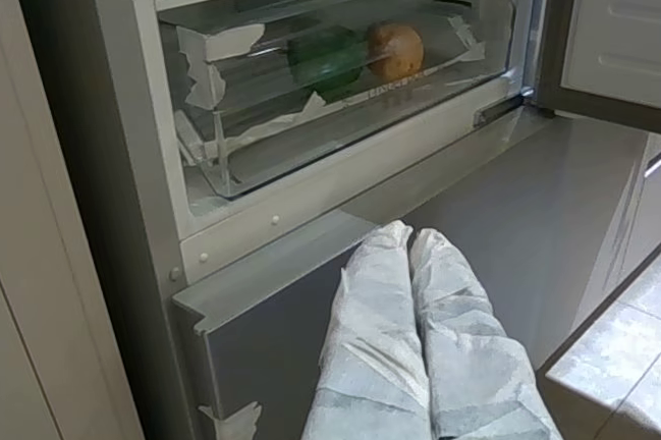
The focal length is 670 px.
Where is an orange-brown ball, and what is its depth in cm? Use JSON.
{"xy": [395, 50], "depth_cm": 69.3}
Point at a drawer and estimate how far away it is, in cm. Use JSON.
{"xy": [349, 76], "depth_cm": 65.0}
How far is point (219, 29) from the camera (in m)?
0.502
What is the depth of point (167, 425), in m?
0.656
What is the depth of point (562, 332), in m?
1.552
